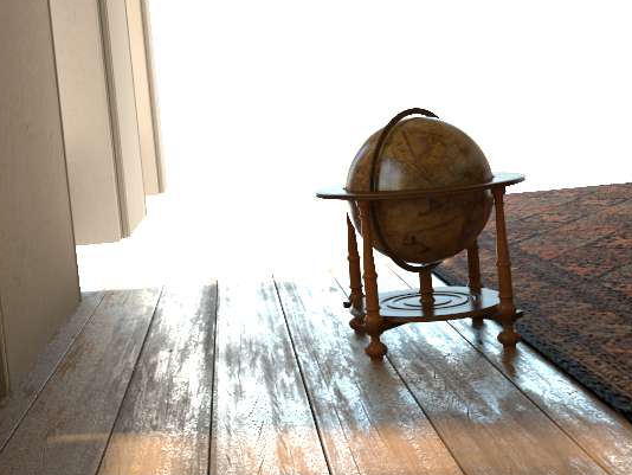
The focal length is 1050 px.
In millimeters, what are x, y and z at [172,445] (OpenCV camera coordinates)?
(-672, 972, 4890)

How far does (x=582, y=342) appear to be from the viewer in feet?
20.3

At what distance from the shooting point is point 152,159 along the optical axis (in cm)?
2112

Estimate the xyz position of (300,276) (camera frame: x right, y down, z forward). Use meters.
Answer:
(-0.15, 0.35, 9.52)

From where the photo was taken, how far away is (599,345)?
20.0 ft

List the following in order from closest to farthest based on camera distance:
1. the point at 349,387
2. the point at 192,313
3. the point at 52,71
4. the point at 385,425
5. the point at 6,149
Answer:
the point at 385,425, the point at 349,387, the point at 6,149, the point at 192,313, the point at 52,71

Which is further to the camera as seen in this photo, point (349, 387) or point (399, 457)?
point (349, 387)

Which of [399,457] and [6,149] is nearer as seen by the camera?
[399,457]

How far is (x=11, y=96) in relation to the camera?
22.7 feet

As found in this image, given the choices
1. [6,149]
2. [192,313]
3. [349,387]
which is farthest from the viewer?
[192,313]

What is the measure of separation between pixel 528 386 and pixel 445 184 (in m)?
1.30

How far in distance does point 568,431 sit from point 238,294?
14.7 feet

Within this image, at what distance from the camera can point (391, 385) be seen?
18.6ft

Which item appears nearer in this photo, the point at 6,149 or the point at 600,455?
the point at 600,455

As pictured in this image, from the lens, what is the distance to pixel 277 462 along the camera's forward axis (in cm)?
457

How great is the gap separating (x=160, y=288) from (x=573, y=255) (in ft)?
11.9

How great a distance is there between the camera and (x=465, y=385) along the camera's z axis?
556cm

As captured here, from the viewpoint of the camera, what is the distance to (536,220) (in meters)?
11.8

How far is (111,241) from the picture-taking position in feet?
44.0

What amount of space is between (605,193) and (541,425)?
9.67 m

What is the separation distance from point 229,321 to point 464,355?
2.13 meters

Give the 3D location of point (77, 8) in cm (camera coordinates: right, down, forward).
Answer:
(-302, -290, 1303)

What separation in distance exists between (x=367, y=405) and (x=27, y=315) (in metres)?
2.65
